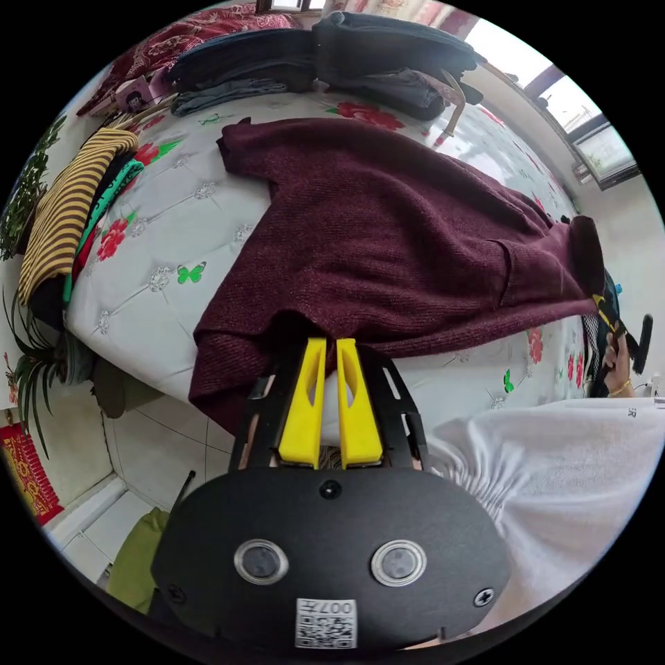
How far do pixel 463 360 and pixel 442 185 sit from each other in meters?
0.290

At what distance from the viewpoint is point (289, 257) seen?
0.183m

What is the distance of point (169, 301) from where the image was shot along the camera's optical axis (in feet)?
0.566

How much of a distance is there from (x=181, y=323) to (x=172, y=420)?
1192 mm

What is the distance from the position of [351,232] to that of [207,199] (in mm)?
206

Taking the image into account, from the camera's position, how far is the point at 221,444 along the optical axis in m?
0.885

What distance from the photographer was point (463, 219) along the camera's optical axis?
24.0 centimetres

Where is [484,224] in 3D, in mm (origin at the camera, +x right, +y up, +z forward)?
(261, 198, 249)

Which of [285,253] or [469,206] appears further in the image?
[469,206]

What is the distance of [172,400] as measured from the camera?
0.874m

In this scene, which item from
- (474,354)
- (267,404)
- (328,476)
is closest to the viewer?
(328,476)

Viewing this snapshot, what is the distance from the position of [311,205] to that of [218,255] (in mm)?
120

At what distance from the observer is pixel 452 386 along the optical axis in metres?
0.222

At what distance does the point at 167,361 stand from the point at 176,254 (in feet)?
0.424

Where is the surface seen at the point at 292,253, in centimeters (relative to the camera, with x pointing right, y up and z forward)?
(-4.4, 8.4, 18.3)

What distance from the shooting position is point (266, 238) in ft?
0.599

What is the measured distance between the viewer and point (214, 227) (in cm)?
19.1

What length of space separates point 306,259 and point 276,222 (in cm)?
5.9

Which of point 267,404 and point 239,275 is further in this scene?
point 239,275

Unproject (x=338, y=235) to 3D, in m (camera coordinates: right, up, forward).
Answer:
(0.002, 0.105, 0.186)

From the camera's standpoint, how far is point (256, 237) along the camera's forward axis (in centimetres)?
18.3

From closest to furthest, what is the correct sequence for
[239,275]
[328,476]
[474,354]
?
1. [328,476]
2. [239,275]
3. [474,354]

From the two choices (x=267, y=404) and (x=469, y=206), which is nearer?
(x=267, y=404)
